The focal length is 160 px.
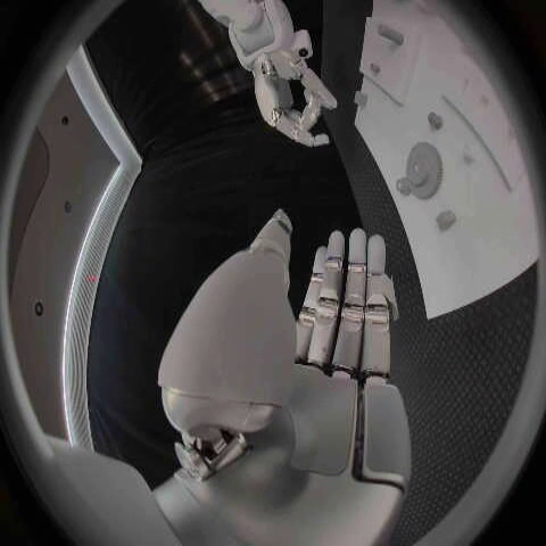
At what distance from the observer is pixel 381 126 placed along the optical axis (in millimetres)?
181

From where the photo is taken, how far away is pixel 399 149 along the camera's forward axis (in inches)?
5.95

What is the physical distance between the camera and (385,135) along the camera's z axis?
18.0cm
